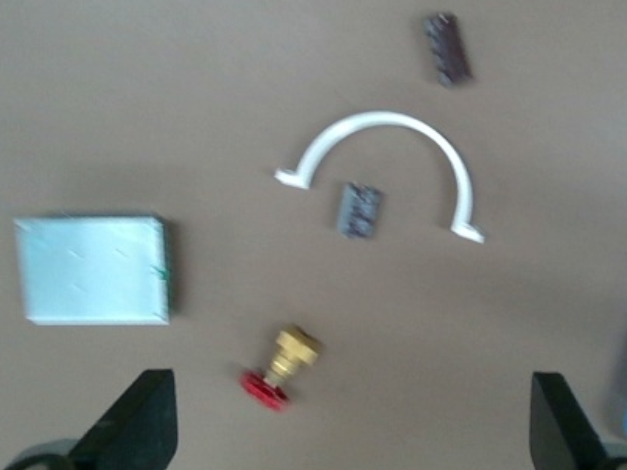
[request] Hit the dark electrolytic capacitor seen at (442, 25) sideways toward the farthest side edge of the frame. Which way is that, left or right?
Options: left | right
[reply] left
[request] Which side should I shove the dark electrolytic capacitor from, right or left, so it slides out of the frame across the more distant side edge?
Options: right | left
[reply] right
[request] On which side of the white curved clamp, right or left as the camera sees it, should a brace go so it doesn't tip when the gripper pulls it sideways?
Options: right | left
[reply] right
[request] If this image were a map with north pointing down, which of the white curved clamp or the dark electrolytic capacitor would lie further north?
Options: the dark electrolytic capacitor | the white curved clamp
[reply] the white curved clamp
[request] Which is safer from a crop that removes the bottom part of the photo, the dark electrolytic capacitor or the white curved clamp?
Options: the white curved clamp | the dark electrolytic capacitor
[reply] the dark electrolytic capacitor
